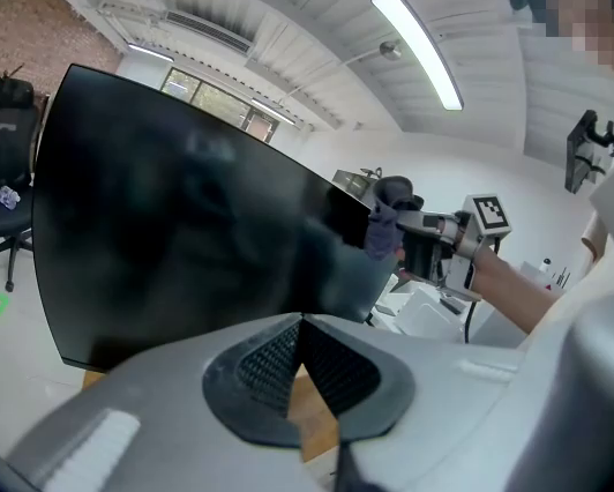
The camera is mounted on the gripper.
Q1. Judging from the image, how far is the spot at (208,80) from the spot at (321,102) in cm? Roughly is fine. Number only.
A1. 315

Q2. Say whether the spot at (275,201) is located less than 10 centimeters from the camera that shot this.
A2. No.

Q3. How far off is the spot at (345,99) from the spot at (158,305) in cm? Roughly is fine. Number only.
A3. 358

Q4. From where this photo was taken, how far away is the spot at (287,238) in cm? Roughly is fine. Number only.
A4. 20

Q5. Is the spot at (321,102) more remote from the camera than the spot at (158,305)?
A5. Yes.

